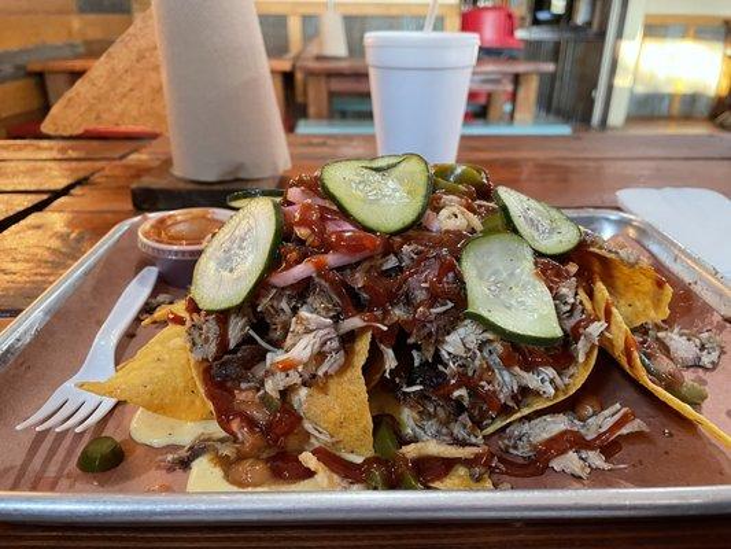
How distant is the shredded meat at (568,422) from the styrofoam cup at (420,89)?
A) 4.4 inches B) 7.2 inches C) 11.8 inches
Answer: C
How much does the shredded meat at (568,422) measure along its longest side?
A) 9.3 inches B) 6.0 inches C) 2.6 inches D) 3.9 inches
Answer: C
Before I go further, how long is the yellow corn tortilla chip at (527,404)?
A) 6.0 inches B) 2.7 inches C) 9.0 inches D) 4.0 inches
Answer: D
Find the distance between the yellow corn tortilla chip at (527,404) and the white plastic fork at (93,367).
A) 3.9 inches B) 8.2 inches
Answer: B
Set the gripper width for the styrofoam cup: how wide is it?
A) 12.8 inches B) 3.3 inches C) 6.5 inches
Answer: B
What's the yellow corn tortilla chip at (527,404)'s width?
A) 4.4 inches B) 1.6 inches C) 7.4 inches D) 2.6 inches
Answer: D
